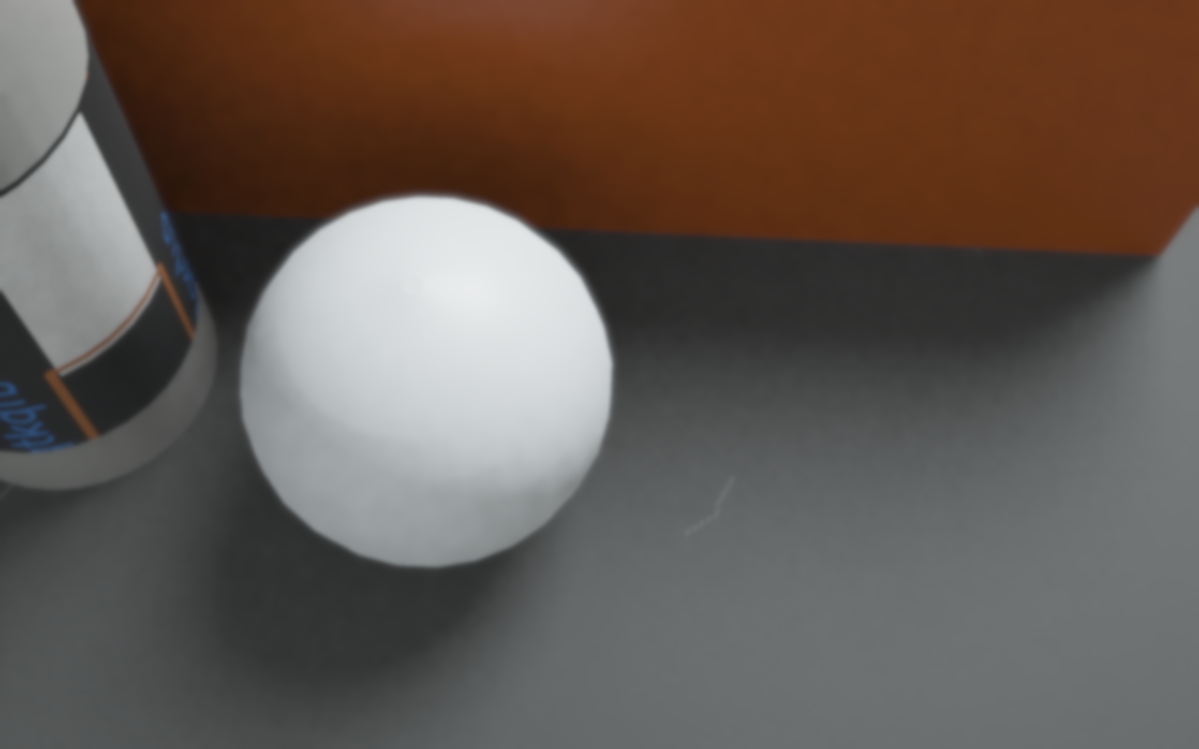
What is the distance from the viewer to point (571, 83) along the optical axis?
217 millimetres

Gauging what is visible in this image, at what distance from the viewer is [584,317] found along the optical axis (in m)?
0.19

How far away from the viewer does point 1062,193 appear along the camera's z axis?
239 mm

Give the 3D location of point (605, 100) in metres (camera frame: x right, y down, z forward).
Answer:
(0.001, -0.046, 0.220)

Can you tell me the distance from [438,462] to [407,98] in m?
0.07

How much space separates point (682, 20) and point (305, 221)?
3.49 inches

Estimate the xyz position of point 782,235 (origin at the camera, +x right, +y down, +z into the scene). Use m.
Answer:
(0.035, -0.027, 0.254)

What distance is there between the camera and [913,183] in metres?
0.24

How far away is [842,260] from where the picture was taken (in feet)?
0.83

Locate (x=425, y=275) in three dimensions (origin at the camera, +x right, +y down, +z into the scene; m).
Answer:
(-0.024, -0.014, 0.181)

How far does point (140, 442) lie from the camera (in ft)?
0.73

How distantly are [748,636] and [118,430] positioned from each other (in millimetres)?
109

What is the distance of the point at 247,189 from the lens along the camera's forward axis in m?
0.24

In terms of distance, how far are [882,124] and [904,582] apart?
7.8 cm

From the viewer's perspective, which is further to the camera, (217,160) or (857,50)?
(217,160)

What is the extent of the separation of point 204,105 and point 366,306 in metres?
0.07

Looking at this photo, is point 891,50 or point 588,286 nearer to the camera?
point 891,50

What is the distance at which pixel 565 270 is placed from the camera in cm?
19.7

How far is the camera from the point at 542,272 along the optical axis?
19.0cm
